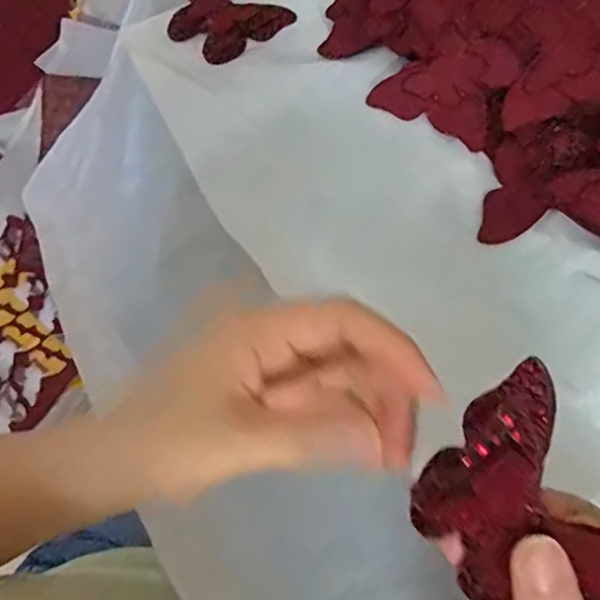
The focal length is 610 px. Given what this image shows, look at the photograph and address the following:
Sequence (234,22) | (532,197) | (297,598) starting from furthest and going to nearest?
(234,22) > (532,197) > (297,598)

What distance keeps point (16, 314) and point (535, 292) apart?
0.970 meters

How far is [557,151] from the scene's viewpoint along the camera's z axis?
1.202 feet

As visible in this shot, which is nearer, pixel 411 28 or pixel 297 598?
pixel 297 598

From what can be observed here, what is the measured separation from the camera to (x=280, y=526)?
13.69 inches

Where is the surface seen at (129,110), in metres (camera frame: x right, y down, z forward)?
(-0.128, -0.142, 0.440)

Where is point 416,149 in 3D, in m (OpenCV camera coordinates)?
(0.075, -0.098, 0.388)

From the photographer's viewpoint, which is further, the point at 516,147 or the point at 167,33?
the point at 167,33

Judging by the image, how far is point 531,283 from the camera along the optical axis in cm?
35.7

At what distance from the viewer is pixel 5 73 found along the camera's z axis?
1.271m

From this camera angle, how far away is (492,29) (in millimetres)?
366

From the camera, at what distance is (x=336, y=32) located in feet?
1.371

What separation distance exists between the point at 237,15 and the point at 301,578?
14.22 inches

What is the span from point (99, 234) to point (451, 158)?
0.253 m

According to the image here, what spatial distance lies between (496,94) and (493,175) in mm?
51

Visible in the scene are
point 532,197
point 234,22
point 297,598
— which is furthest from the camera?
point 234,22

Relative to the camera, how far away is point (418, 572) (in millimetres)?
331

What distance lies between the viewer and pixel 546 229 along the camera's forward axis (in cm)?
36.9

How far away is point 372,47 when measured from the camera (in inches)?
16.10

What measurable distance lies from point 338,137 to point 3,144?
1018 mm

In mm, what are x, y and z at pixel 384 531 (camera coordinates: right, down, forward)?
(45, 122, 340)

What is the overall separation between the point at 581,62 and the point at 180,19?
0.273 meters

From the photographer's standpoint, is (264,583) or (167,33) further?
(167,33)
